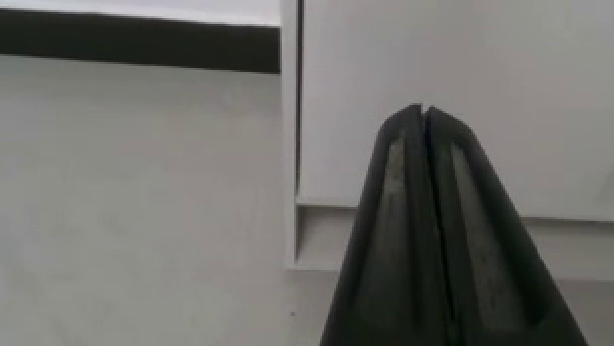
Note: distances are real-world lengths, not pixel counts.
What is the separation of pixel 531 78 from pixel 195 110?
0.486 meters

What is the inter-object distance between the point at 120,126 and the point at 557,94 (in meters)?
0.544

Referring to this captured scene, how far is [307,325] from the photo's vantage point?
695 millimetres

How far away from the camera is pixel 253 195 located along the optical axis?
0.774 m

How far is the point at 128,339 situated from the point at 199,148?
23.9cm

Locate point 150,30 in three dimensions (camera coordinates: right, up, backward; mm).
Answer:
(-191, 175, -817)

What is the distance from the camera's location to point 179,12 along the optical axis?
79.8cm

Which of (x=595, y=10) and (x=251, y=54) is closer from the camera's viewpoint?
(x=595, y=10)

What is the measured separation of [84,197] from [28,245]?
7.6cm

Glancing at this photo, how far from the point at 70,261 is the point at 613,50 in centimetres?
57.8

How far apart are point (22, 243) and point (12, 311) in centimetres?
7.6

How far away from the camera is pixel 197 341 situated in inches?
26.93

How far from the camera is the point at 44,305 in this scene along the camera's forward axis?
0.698m

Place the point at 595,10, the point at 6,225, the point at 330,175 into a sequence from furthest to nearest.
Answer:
1. the point at 6,225
2. the point at 330,175
3. the point at 595,10

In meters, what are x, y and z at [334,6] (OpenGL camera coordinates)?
(0.018, 0.104, -0.405)

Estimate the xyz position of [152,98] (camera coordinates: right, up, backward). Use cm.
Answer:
(-19.3, 9.5, -84.1)

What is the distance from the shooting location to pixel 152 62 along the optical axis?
85.7cm

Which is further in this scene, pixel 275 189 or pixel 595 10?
pixel 275 189

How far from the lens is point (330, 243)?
2.359 ft

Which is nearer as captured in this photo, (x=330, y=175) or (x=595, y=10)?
(x=595, y=10)

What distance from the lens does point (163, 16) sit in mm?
804

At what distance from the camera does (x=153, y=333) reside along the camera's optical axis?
0.687 metres

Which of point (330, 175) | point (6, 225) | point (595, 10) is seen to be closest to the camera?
point (595, 10)
